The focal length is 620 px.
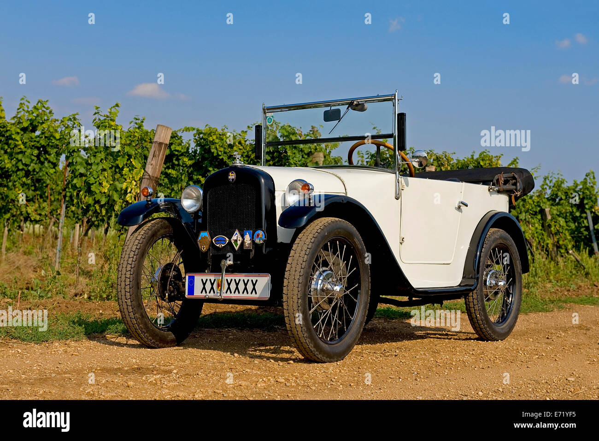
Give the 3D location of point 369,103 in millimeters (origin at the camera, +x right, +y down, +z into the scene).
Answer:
(697, -1164, 6105)

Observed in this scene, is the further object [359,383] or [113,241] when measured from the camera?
[113,241]

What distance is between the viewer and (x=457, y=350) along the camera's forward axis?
18.7 feet

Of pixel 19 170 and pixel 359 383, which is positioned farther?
pixel 19 170

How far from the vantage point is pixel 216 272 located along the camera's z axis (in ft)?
16.8

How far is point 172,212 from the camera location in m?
5.46

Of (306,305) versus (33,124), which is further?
(33,124)

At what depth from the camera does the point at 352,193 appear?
5.25 meters

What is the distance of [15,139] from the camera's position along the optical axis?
33.4 feet

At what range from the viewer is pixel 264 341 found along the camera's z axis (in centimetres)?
596

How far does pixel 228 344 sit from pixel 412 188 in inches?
89.1

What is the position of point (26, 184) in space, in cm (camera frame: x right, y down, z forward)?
(-456, -60, 1028)

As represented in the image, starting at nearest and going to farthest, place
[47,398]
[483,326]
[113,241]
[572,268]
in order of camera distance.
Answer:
[47,398]
[483,326]
[113,241]
[572,268]

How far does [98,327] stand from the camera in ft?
20.8

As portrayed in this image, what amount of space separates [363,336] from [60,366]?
310 centimetres

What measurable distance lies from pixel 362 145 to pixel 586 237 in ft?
31.6

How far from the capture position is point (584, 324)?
7523mm

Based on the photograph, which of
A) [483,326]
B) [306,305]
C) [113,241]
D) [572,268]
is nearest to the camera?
[306,305]

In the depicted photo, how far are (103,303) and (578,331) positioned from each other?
575cm

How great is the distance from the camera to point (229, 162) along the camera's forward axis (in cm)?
1008

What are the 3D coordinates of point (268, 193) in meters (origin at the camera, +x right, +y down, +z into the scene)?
(-0.25, -0.22, 4.95)

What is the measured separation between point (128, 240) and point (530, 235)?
9.40 metres
